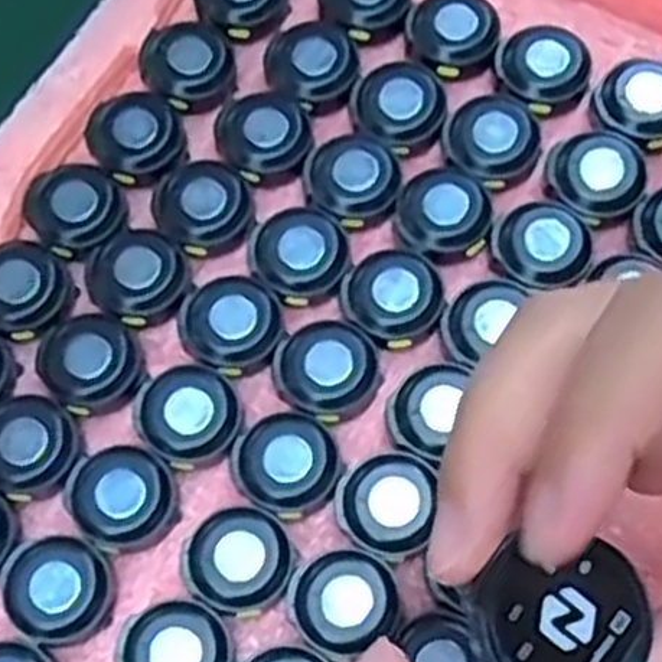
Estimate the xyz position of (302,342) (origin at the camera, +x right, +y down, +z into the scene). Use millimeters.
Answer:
(-8, 3, 320)

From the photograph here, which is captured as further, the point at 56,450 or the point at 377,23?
the point at 377,23

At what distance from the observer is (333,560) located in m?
0.294

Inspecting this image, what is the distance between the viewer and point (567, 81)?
1.159 feet

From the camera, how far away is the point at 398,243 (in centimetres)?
33.9

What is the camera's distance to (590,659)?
175 millimetres

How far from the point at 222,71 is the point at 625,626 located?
9.50 inches

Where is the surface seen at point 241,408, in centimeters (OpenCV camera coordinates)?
(-2.7, 2.3, 32.4)

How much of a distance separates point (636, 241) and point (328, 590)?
0.461ft

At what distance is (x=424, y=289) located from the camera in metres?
0.326

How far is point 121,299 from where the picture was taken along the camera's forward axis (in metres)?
0.329

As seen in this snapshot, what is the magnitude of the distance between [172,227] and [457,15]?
0.381 feet

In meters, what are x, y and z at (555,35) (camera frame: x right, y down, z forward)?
(0.073, -0.096, 0.360)

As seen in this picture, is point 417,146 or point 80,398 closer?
point 80,398

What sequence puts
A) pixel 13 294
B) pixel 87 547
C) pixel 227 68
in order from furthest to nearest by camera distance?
1. pixel 227 68
2. pixel 13 294
3. pixel 87 547

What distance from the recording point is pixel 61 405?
31.7cm

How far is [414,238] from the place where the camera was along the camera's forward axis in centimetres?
33.3

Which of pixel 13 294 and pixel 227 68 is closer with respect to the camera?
pixel 13 294

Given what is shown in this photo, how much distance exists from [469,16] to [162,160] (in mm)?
110

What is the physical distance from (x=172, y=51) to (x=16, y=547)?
0.165m

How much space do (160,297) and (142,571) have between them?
0.267 feet

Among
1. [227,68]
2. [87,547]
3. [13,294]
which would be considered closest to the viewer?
[87,547]

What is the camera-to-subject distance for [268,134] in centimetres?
34.6
